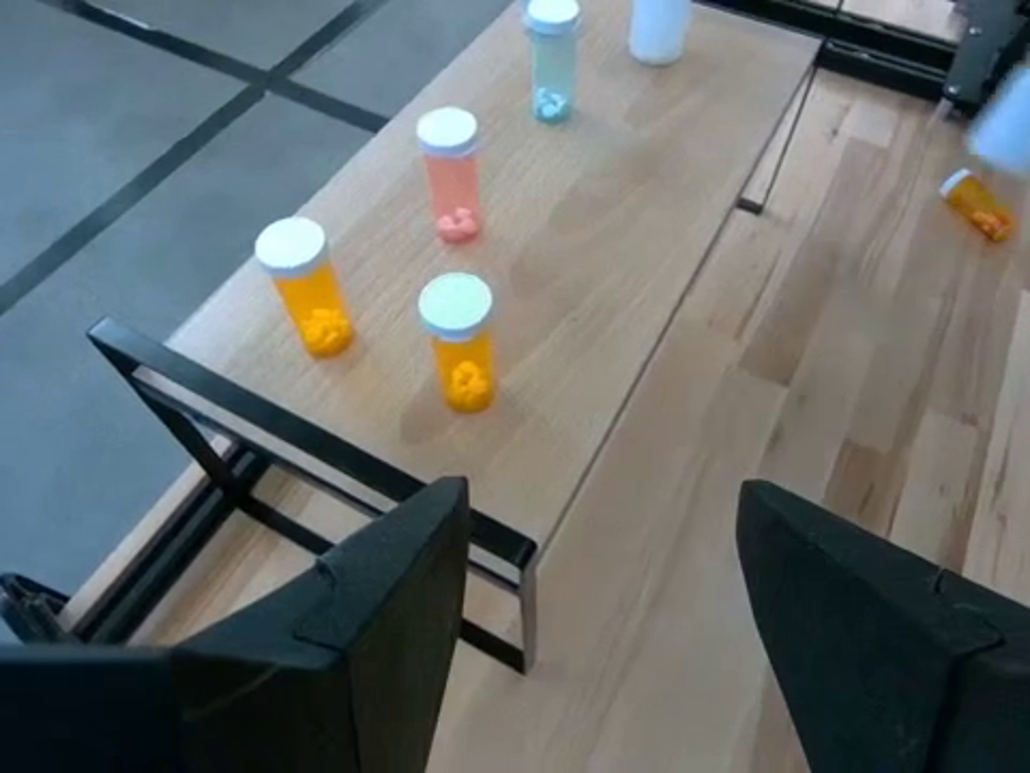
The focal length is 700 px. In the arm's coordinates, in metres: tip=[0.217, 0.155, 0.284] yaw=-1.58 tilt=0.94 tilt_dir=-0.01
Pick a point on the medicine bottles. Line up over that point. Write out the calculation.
Medicine bottles: at (458, 340)
Spot straight below the gripper: (572, 754)
Gap right in the image ≈ -0.045 m
Gap up in the image ≈ 0.111 m
Image right, in the arm's axes = (cos(yaw), sin(yaw)) = (cos(-1.58), sin(-1.58)) = (-0.009, -1.000)
Image up, in the arm's axes = (-sin(yaw), cos(yaw)) = (1.000, -0.009)
Move = gap right × image right + gap up × image up = -0.045 × (-0.009, -1.000) + 0.111 × (1.000, -0.009) = (0.111, 0.044) m
New position = tip + move = (0.217, 0.155) + (0.111, 0.044) = (0.328, 0.199) m
Length of the move = √(0.111² + 0.044²) = 0.119 m
Already lined up (within 0.02 m)? 0.119 ≥ 0.02, so no
